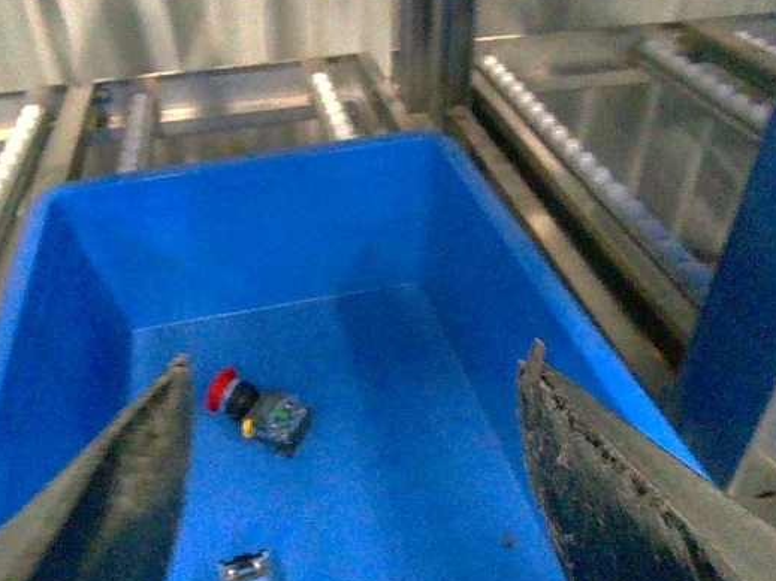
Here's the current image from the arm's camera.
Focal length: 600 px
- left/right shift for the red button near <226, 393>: Left: 2.8 inches.
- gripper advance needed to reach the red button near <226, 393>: 10.8 inches.
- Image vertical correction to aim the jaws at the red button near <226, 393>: Down.
